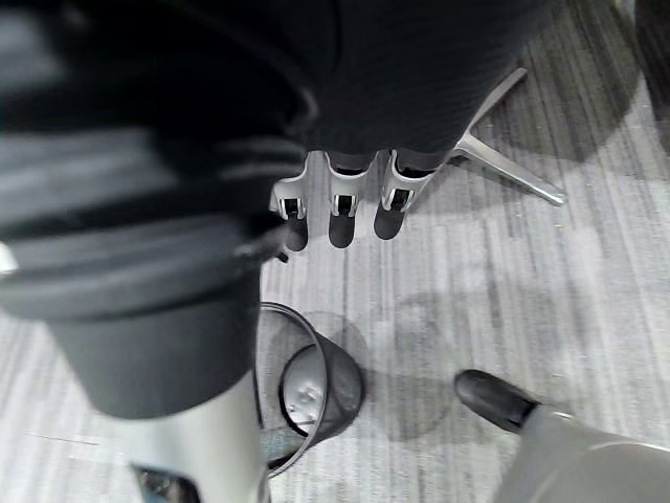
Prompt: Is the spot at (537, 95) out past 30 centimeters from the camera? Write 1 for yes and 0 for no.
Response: 1

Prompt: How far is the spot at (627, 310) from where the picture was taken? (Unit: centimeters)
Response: 48 centimeters

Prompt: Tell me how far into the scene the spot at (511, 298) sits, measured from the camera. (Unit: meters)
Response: 0.54 meters

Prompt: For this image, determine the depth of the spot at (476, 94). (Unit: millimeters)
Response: 63 millimeters

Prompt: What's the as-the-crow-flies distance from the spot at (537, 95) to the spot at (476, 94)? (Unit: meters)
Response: 0.76 meters

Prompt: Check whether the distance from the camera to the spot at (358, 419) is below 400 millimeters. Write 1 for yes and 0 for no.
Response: 0

